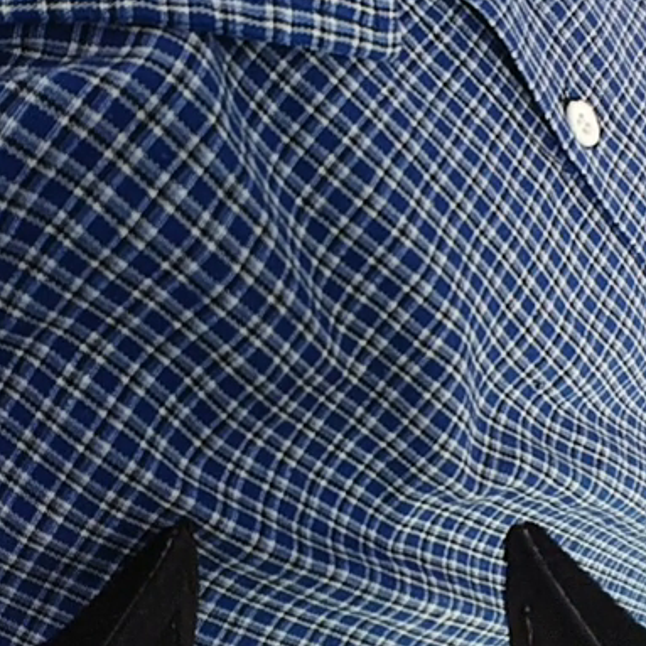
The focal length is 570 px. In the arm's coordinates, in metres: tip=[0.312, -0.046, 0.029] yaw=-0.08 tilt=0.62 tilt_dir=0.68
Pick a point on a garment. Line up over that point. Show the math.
Garment: pixel (355, 215)
Where the gripper would land: (300, 507)
Gap right in the image ≈ 0.013 m
Gap up in the image ≈ 0.061 m
Image right, in the arm's axes = (cos(yaw), sin(yaw)) = (cos(-0.08), sin(-0.08)) = (0.997, -0.080)
Image up, in the arm's axes = (-sin(yaw), cos(yaw)) = (0.080, 0.997)
Move = gap right × image right + gap up × image up = 0.013 × (0.997, -0.080) + 0.061 × (0.080, 0.997) = (0.018, 0.060) m
Target = tip + move = (0.312, -0.046) + (0.018, 0.060) = (0.330, 0.014) m
Length of the move = √(0.018² + 0.060²) = 0.063 m
Lined up to begin with (within 0.02 m)? 0.063 ≥ 0.02, so no
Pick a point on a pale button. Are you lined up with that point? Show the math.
Pale button: pixel (582, 120)
Where the gripper would land: (300, 507)
Gap right in the image ≈ 0.086 m
Gap up in the image ≈ 0.090 m
Image right, in the arm's axes = (cos(yaw), sin(yaw)) = (cos(-0.08), sin(-0.08)) = (0.997, -0.080)
Image up, in the arm's axes = (-sin(yaw), cos(yaw)) = (0.080, 0.997)
Move = gap right × image right + gap up × image up = 0.086 × (0.997, -0.080) + 0.090 × (0.080, 0.997) = (0.093, 0.083) m
Target = tip + move = (0.312, -0.046) + (0.093, 0.083) = (0.405, 0.037) m
Length of the move = √(0.093² + 0.083²) = 0.125 m
Lined up (within 0.02 m)? 0.125 ≥ 0.02, so no
